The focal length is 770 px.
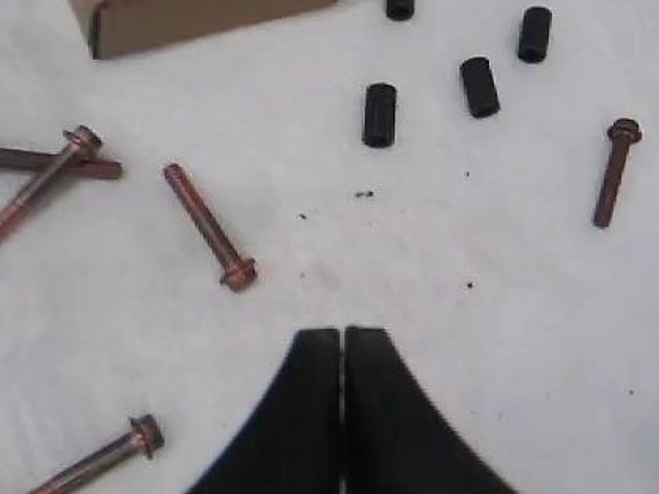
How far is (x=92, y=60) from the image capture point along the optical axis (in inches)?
14.88

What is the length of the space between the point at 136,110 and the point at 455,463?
0.328m

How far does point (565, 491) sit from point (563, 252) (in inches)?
4.86

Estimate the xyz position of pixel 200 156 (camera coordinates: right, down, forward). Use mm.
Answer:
(-64, -45, 381)

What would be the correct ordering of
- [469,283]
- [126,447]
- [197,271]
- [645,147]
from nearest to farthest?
[126,447] < [197,271] < [469,283] < [645,147]

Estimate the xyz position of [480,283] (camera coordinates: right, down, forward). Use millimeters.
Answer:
(79, 19, 412)

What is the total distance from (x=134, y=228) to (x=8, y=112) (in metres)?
0.079

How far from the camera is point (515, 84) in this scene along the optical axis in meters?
0.459

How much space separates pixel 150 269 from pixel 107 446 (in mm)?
77

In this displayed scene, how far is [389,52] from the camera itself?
437 mm

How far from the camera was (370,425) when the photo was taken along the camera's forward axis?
0.090 meters

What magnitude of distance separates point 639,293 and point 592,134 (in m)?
0.098

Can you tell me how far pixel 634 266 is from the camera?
0.447 metres

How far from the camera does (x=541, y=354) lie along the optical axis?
1.351ft

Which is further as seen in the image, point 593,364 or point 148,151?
point 593,364

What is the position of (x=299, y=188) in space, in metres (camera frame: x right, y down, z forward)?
(-0.015, -0.030, 0.394)

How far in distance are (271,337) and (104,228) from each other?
0.300 feet

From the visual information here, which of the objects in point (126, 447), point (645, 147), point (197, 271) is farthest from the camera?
point (645, 147)

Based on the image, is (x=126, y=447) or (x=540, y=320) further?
(x=540, y=320)

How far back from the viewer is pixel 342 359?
106mm

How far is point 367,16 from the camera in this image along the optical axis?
0.439 meters

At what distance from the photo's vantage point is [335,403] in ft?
0.320

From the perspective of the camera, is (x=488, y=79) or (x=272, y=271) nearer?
(x=272, y=271)
